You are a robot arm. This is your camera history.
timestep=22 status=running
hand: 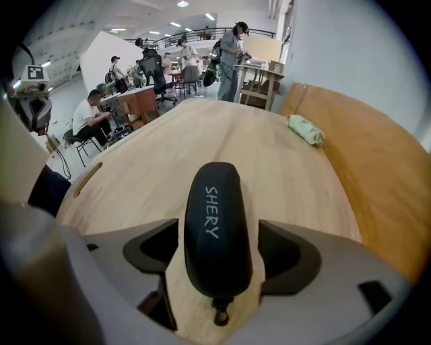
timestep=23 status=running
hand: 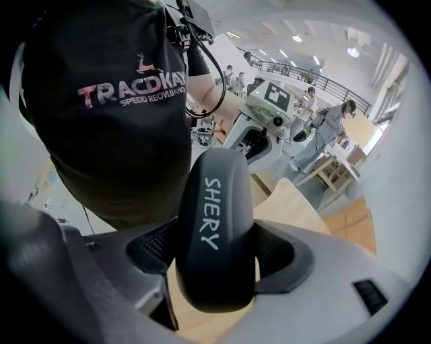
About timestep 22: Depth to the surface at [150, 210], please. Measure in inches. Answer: 5.8 in
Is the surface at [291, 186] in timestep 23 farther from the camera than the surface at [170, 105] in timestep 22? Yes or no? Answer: No
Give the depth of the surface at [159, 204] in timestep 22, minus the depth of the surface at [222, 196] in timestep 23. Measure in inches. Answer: 2.4 in
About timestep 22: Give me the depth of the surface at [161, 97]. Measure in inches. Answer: 65.3 in
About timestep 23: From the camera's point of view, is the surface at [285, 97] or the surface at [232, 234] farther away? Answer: The surface at [285, 97]
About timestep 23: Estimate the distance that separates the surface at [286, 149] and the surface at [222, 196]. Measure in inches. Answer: 102.5 in
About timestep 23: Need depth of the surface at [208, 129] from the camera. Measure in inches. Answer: 85.5 in
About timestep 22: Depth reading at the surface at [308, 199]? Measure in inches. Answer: 6.6 in
